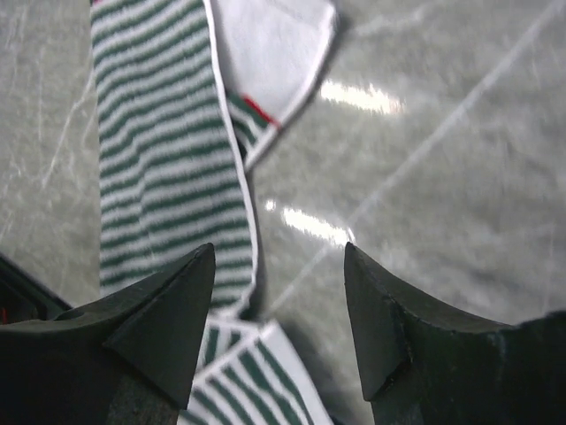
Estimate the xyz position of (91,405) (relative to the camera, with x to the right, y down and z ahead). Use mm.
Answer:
(-36, 35, 62)

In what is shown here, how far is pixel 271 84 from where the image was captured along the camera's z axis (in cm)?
25.5

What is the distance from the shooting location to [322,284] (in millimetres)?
258

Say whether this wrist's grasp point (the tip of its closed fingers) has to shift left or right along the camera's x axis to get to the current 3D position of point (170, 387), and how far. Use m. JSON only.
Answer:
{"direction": "left", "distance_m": 0.027}

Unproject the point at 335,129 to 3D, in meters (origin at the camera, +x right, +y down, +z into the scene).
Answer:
(0.031, -0.056, 0.239)

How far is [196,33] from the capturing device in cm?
26.7

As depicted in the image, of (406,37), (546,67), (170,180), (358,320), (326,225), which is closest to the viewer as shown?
(358,320)

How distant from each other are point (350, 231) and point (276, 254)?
0.207 feet

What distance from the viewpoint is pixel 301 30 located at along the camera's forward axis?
0.24 m

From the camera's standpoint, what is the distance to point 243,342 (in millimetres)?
269

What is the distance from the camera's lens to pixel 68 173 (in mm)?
369

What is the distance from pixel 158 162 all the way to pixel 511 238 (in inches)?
10.75

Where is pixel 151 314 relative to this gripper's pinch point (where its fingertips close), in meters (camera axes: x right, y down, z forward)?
(-0.027, 0.006, -0.068)

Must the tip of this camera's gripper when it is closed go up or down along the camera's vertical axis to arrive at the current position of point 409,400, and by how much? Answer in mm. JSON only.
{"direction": "down", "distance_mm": 19}

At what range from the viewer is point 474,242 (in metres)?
0.21

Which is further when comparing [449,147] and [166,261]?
[166,261]

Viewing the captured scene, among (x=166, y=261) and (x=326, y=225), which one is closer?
(x=326, y=225)

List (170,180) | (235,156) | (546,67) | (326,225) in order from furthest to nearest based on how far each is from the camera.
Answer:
(170,180) > (235,156) > (326,225) > (546,67)

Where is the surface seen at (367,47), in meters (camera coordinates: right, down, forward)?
(0.050, -0.106, 0.224)

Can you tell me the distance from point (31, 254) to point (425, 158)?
1.499ft

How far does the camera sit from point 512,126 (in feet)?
0.64

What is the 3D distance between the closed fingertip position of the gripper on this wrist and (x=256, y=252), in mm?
132

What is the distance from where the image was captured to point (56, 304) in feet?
1.33

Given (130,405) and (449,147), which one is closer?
(130,405)

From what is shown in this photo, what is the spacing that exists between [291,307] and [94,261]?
9.18 inches

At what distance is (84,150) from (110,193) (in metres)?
0.06

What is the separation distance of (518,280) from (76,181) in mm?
403
